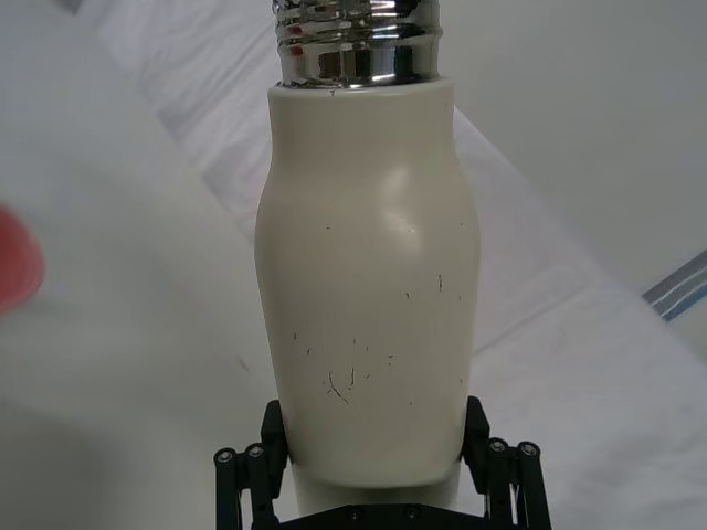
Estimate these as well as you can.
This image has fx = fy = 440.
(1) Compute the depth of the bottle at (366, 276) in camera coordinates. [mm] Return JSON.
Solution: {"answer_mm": 106}
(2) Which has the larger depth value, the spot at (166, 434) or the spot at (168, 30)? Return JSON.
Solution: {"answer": "spot at (168, 30)"}
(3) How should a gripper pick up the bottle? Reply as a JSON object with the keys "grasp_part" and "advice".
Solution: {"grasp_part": "body", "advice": "Close the fingers evenly on both sides of the smooth body and hold it firmly enough that it does not slip."}
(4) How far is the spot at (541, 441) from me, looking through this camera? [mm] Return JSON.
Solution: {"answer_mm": 496}
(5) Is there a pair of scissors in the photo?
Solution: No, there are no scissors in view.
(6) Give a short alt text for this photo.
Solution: Scuffed cream bottle between black gripper fingers
